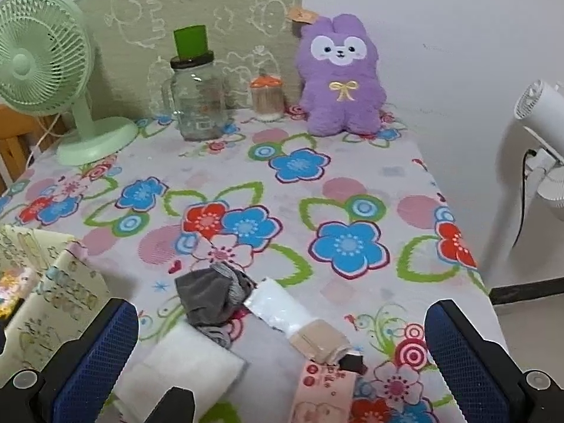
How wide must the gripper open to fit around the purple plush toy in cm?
~12.0 cm
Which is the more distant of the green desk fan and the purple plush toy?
the purple plush toy
